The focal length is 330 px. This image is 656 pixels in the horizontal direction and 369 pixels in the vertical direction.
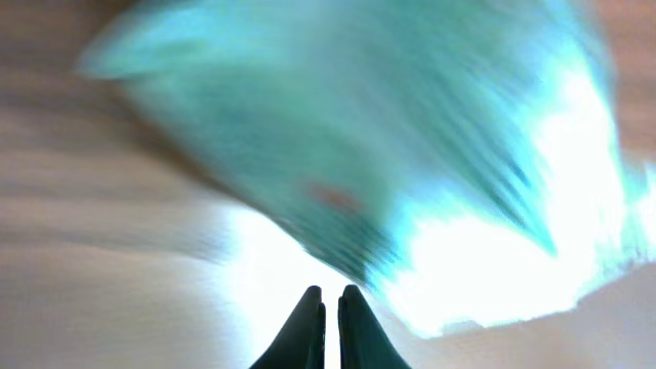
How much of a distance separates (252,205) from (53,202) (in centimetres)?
5.1

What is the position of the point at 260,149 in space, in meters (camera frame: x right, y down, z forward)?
(-0.019, -0.010, 0.092)

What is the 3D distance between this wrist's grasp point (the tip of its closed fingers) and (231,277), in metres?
0.035

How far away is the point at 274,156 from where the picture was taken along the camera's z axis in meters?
0.093

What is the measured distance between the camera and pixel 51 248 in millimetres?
93

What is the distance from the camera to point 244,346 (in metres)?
0.128

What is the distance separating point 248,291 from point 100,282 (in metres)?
0.045

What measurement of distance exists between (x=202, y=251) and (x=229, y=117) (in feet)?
0.143

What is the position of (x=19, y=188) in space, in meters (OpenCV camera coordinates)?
(-0.078, 0.001, 0.083)

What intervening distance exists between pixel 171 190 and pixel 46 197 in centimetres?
3.1

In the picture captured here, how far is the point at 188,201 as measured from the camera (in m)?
0.094

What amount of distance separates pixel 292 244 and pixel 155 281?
4.5 cm

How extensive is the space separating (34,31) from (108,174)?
34mm

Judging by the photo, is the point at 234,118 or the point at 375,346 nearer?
the point at 375,346

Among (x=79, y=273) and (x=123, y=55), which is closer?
(x=123, y=55)

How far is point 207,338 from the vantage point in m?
0.122

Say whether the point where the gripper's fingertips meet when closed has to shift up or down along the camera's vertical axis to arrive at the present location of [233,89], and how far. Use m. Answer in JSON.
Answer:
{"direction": "up", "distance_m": 0.057}

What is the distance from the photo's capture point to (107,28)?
0.231 feet

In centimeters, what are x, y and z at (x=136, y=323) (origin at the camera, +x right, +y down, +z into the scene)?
(-6.5, 4.8, 11.2)

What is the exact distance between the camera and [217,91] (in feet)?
0.274

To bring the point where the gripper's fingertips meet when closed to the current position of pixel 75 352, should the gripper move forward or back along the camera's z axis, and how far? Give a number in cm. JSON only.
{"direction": "forward", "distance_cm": 1.9}

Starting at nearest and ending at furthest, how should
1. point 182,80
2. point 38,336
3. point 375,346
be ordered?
point 375,346 → point 182,80 → point 38,336

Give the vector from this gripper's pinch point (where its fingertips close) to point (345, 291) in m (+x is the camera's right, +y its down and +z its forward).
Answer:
(0.005, -0.006, -0.009)

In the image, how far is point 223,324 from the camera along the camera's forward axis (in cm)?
12.0

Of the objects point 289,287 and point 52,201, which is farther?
point 289,287

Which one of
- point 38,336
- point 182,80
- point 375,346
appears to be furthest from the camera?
point 38,336

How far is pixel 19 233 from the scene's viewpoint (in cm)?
8.9
